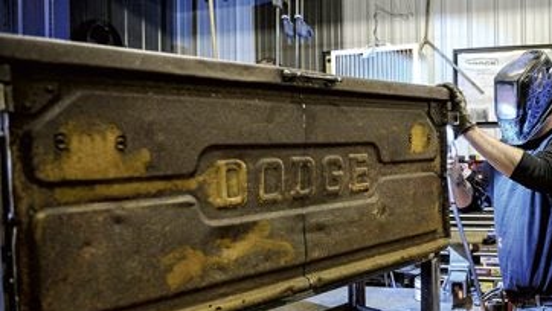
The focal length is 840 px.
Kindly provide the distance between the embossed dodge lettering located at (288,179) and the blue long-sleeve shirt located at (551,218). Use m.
~1.20m
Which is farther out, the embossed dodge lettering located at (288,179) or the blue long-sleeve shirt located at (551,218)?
The blue long-sleeve shirt sits farther back.
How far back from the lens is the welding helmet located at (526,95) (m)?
It's roughly 2.99m from the lens.
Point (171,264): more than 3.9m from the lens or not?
No.
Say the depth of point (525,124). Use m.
Around 3.05m.
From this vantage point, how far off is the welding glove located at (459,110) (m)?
Close to 2.56m.
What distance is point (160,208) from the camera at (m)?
1.82m from the camera.
